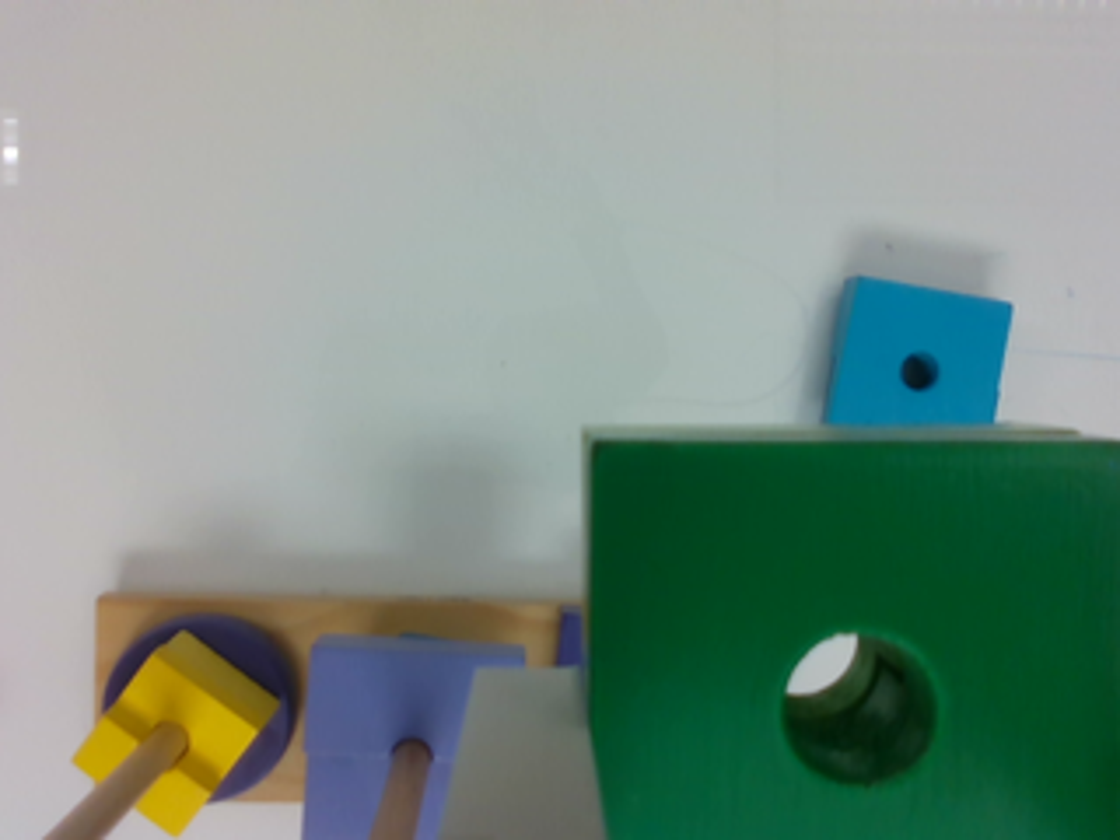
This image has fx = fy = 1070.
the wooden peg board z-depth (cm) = 45.4
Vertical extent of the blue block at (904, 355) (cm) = 2.4
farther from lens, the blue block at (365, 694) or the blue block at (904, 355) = blue block at (904, 355)
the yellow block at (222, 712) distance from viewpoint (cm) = 40.6
